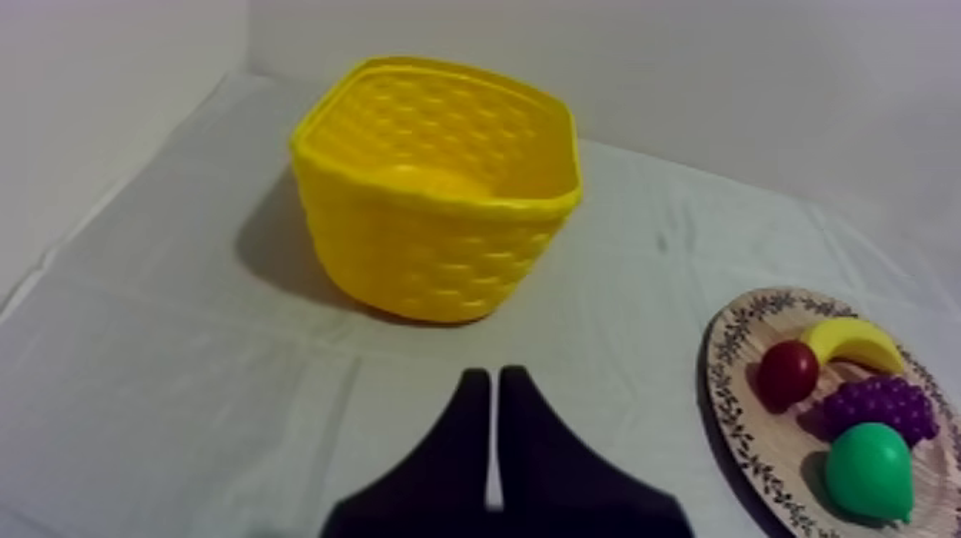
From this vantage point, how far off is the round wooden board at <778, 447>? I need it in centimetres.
The camera is 34.9 cm from the round wooden board at <778, 447>.
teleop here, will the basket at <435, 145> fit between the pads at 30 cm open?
yes
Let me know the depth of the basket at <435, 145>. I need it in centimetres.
52.7 cm, roughly.
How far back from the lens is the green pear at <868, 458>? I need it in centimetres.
Roughly 29.0 cm from the viewpoint.
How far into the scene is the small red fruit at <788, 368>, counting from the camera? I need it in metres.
Close to 0.364 m.
